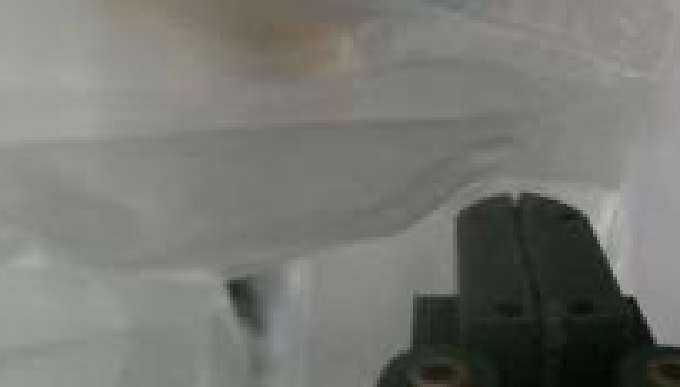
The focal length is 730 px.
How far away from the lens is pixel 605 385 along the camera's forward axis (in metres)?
0.074

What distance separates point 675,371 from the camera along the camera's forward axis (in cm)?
6.8

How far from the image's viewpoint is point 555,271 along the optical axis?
8.5cm

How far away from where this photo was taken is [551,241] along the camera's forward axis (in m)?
0.092

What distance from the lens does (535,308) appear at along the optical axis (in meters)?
0.078
